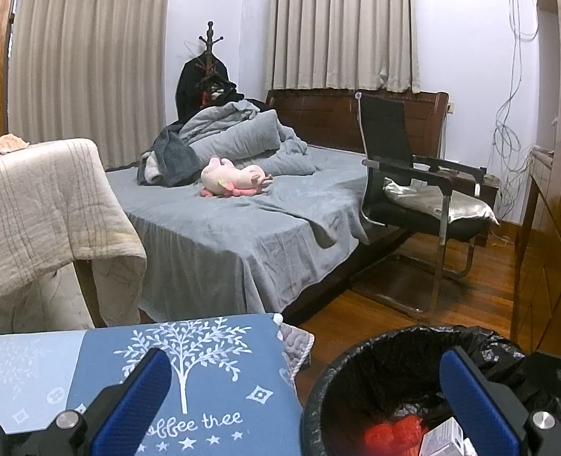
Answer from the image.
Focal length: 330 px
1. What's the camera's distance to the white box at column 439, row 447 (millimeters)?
Approx. 317 mm.
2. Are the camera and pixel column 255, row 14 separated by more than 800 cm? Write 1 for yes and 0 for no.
0
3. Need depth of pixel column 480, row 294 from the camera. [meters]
Approx. 1.486 m.
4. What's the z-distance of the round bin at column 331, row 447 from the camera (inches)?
Approx. 11.6 in.
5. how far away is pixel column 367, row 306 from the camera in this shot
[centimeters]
Approx. 141.5 cm.
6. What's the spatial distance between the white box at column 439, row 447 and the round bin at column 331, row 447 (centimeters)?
Approx. 15.5 cm.
